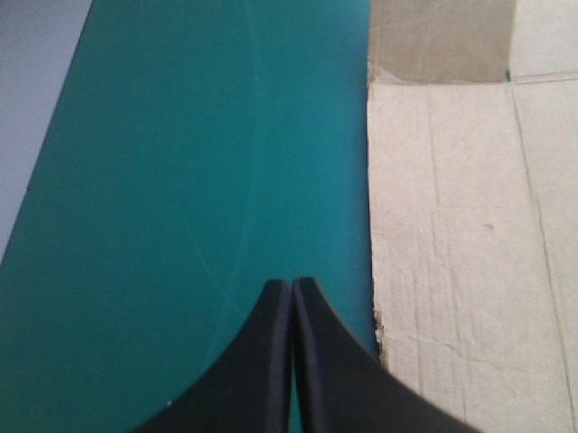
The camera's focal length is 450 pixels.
From the camera, how far is the surface at (272, 138), in millimeters?
Approx. 322 mm
Please report the distance between the lens and the surface at (123, 346). Use millimeters.
Approx. 291 mm
Work out how far the surface at (156, 307) is from the camera's viewpoint. Use millimeters.
Approx. 296 mm
By what amount is the surface at (217, 177) deeper than the surface at (481, 204), in millimeters?
Approx. 49 mm
What's the camera's distance to the surface at (213, 233), in millimeters?
Approx. 306 mm
Estimate how far from the lens the surface at (107, 359) is. Use millimeters.
Approx. 290 mm
Quick check: how far is the surface at (217, 177) from the surface at (213, 233), in millimeters?
Approx. 42 mm
